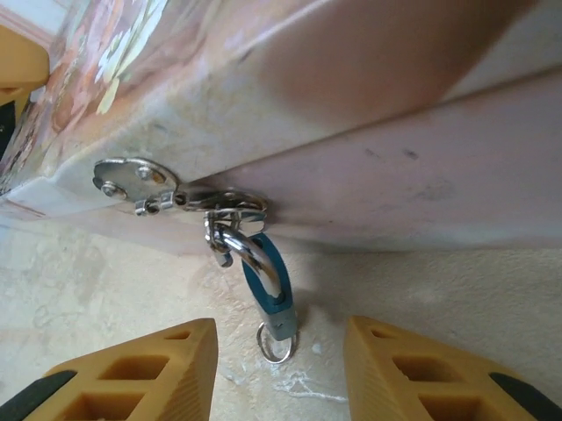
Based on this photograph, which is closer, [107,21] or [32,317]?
[107,21]

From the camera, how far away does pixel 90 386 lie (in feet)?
0.197

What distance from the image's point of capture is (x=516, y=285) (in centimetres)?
8.3

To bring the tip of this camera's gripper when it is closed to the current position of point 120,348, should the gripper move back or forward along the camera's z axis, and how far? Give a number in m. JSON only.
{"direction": "back", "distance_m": 0.020}

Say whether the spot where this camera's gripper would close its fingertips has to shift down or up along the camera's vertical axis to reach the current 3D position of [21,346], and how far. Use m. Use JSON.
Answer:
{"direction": "down", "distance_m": 0.095}

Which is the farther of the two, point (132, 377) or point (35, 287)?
point (35, 287)

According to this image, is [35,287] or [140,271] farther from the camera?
[35,287]

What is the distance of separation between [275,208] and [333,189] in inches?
0.75

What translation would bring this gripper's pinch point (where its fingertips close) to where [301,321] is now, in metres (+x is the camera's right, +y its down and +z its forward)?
(0.007, 0.006, 0.027)

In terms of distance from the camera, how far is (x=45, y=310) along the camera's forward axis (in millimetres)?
309

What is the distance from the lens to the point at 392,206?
0.074 metres

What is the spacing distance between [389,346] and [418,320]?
1.02 inches

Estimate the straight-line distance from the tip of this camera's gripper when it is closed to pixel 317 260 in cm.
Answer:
3.7

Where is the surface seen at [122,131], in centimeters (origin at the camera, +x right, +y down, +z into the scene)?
(-2.6, -1.3, 5.7)

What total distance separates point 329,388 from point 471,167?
81mm

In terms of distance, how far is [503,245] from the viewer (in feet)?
0.277

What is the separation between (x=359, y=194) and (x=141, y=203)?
0.157 ft

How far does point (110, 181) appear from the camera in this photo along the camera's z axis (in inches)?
2.82

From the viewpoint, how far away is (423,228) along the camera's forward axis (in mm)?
83

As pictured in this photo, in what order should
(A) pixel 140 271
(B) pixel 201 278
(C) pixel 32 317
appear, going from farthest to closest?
(C) pixel 32 317 > (A) pixel 140 271 > (B) pixel 201 278

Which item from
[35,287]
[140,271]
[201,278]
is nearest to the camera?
[201,278]

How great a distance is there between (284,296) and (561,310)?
6.5 cm

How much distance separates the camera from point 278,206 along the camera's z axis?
8.4 centimetres

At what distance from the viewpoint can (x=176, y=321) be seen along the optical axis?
0.170 metres

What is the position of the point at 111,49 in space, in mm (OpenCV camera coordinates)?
(-38, -36, 78)

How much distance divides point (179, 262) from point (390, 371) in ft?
0.465

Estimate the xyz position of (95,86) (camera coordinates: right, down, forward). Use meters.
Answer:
(-0.041, -0.028, 0.077)
